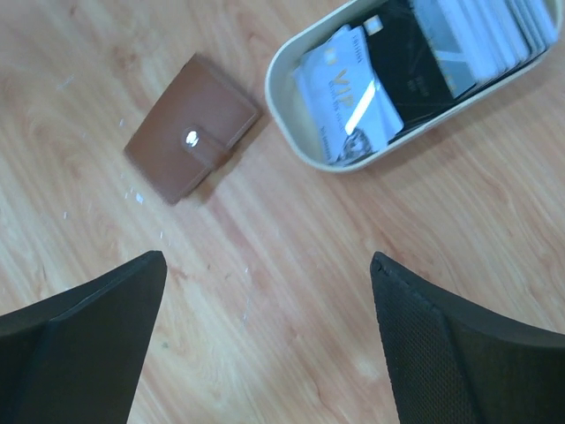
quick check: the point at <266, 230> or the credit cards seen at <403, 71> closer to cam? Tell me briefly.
The credit cards seen at <403, 71>, it seems.

